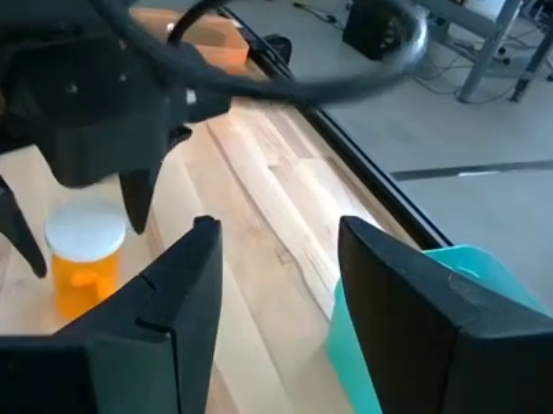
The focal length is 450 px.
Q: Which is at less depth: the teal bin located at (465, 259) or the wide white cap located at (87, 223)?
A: wide white cap
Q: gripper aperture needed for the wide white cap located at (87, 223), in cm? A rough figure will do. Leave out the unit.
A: 5
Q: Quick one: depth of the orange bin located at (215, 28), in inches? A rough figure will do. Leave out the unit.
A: 25
